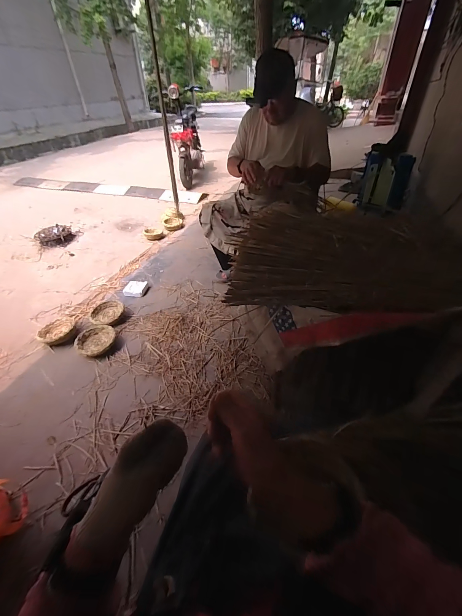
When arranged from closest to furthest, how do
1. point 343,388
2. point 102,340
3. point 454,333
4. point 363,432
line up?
point 363,432
point 454,333
point 343,388
point 102,340

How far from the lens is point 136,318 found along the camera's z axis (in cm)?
156.2

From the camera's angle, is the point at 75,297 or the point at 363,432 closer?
the point at 363,432

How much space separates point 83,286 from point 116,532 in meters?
1.900

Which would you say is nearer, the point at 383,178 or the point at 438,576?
the point at 438,576

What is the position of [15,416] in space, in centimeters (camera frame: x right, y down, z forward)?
(-91.6, 46.1, 115.3)

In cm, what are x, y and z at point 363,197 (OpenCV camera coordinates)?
(116.4, -97.3, 237.7)

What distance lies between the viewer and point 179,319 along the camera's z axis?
1508 mm

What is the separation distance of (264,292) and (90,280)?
5.373 ft

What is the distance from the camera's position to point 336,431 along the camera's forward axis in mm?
443

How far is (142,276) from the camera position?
1918 millimetres

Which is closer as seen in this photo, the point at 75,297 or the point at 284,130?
the point at 284,130

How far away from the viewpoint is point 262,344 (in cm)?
87.0

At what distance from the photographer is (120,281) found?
188.8cm

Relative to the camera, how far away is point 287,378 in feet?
3.220

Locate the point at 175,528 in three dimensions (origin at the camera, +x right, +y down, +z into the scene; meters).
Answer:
(-0.090, 0.358, 0.439)

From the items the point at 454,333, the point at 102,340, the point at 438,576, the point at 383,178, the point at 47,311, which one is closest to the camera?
the point at 438,576

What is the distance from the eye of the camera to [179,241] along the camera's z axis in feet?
7.538

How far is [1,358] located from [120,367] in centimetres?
69.0

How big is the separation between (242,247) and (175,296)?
943 millimetres

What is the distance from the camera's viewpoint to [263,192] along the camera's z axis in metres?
1.410

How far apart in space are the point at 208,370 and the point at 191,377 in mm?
83

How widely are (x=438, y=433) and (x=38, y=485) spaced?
1344 millimetres
